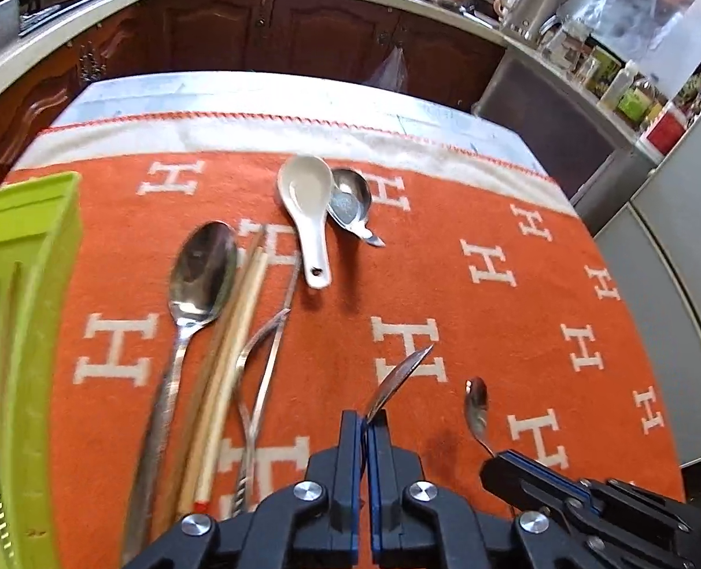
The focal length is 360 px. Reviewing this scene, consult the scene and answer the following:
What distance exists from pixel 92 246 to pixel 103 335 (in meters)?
0.073

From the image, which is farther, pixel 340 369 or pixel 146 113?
pixel 146 113

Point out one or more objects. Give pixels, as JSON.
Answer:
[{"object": "metal spoon", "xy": [397, 375]}]

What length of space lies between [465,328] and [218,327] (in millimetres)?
160

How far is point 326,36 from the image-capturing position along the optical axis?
867 millimetres

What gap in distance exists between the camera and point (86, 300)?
17.6 cm

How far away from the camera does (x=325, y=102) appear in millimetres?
388

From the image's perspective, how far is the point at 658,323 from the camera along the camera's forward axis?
49.8 cm

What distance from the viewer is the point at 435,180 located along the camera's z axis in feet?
1.092

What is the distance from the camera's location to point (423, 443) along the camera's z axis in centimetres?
17.9

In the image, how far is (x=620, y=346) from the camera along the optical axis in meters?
0.279

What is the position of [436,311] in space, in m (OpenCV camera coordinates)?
(0.058, 0.018, 0.236)

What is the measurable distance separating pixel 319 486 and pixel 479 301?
0.208m

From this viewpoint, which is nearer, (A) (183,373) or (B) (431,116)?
(A) (183,373)

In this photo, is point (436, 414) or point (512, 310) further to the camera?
point (512, 310)

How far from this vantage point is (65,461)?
12.1 cm

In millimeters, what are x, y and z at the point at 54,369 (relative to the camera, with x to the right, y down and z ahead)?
(-169, 41, 146)

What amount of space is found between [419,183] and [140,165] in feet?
0.815
